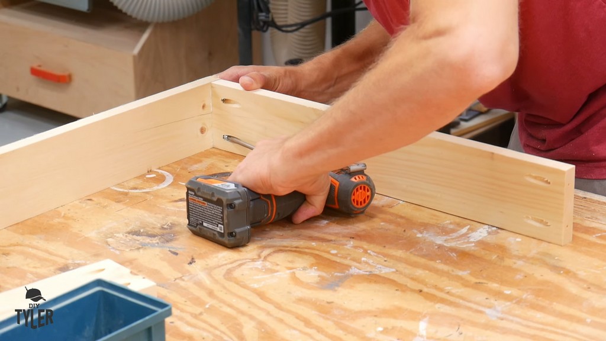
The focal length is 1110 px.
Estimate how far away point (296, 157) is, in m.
1.172
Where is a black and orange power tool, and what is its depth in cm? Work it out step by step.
Pixel: (252, 208)
Endpoints: (187, 214), (374, 190)
Apparent size = sqrt((374 - 187)^2 + (214 - 190)^2) = 189 px
Real size: about 20.5 cm
Depth = focal length * real size / apparent size = 1110 * 20.5 / 189 = 120.4 cm
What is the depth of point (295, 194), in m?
1.229
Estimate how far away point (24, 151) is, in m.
1.239
